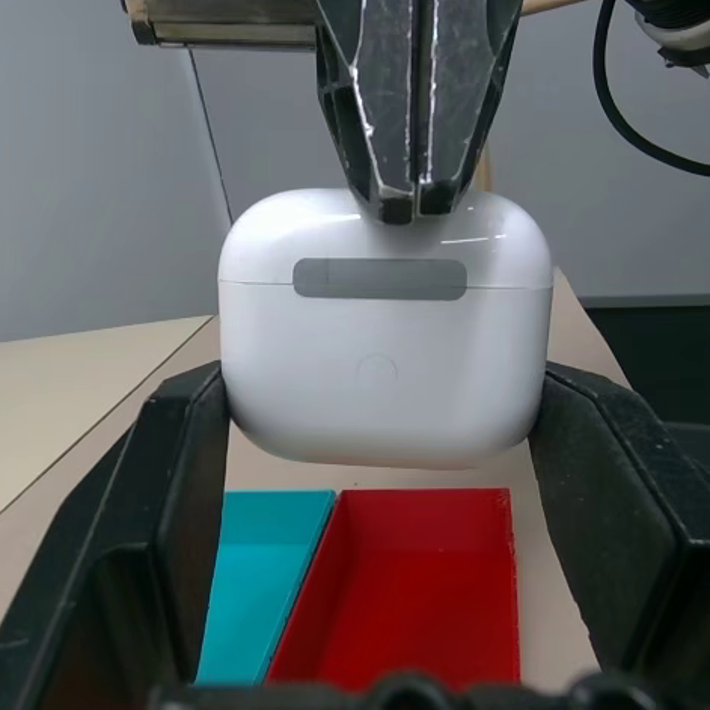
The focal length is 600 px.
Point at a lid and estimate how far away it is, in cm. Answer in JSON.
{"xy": [309, 238], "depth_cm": 8.5}
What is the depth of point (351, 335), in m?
0.087
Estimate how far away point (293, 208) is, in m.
0.086
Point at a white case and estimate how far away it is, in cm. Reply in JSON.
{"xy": [383, 344], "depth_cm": 8.6}
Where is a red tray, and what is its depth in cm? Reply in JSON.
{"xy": [376, 605], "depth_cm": 23.1}
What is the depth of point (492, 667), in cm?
19.2
